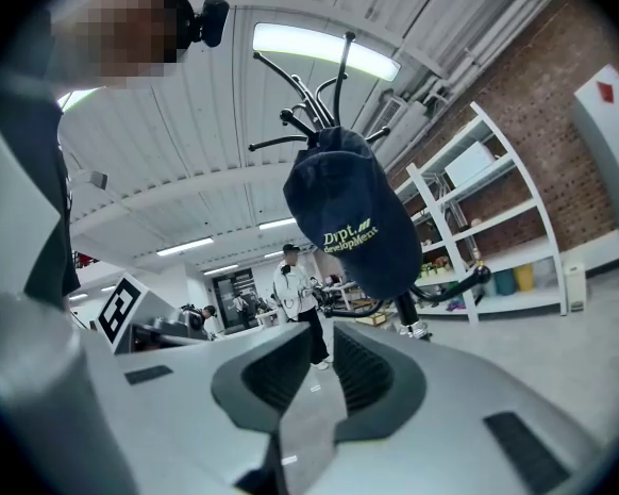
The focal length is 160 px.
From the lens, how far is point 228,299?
5016 mm

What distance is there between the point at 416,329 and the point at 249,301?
5.710 m

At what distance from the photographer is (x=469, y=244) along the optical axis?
4.842 ft

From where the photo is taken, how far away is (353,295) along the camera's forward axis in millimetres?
4337

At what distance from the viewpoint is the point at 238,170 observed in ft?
6.701

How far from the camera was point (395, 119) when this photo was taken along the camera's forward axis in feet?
4.931

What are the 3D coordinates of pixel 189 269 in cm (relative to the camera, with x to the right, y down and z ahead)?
(-387.1, 73.0, 460.5)

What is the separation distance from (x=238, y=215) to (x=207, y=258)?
256.6 centimetres

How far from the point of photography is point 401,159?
2.201 meters

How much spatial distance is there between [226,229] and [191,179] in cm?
188.9

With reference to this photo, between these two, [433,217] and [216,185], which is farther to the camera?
[216,185]

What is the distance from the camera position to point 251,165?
6.842 feet

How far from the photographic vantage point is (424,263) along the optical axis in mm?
2157

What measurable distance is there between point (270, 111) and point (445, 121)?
220.7cm

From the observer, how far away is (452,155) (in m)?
1.202

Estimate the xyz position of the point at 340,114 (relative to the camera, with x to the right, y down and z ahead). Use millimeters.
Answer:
(363, -1661, 1631)

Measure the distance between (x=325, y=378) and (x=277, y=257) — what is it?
4239 mm

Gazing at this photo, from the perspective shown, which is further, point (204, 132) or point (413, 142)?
point (413, 142)

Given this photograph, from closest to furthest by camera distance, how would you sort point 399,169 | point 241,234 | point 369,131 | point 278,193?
1. point 369,131
2. point 399,169
3. point 278,193
4. point 241,234

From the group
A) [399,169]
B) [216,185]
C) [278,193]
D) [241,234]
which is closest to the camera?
[216,185]

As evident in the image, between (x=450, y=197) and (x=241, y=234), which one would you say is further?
(x=241, y=234)

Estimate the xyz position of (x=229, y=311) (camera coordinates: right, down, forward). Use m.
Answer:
(-2.694, 2.121, 4.951)

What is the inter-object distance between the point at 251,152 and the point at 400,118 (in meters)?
1.954
